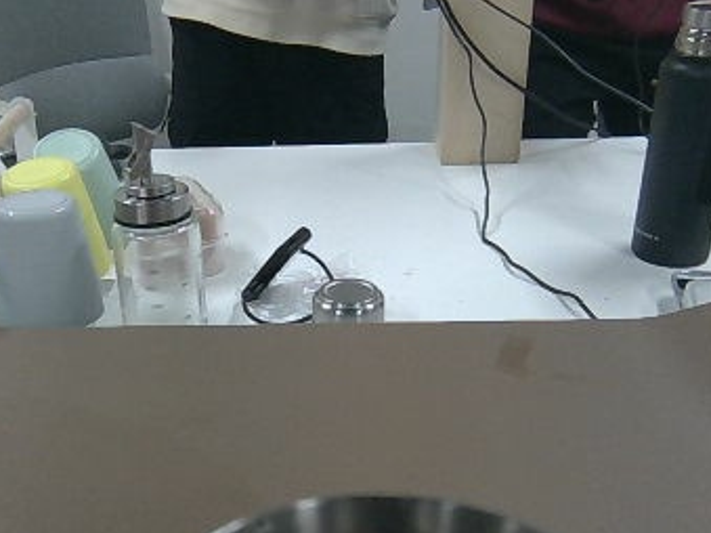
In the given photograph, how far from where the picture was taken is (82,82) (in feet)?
6.998

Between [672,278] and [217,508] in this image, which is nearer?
[217,508]

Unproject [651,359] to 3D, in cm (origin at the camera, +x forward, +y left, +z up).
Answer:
(56.4, -16.7, -5.4)

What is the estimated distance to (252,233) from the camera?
1.002 metres

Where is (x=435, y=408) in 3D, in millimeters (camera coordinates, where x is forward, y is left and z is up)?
(518, -42, -75)

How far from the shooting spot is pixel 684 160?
0.882 metres

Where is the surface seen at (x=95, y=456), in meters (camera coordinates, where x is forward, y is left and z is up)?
(0.476, 0.130, -0.095)

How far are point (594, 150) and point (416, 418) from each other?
0.797 m

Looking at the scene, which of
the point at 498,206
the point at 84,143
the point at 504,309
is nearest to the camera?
the point at 84,143

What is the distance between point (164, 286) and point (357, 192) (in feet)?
1.607

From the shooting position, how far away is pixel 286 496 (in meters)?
0.448

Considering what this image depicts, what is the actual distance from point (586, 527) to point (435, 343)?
0.175m

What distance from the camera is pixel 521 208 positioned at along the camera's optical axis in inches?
41.79

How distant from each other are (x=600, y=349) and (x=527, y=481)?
13.9 centimetres

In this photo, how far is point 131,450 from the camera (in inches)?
18.89

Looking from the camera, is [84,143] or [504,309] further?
[504,309]

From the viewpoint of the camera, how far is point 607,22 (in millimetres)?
1580

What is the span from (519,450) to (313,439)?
0.102m

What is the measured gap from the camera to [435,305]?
858mm

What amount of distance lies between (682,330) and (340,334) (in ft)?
0.661

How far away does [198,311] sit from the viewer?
26.55 inches

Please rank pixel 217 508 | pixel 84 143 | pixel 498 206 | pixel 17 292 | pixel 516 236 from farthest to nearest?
pixel 498 206
pixel 516 236
pixel 84 143
pixel 17 292
pixel 217 508
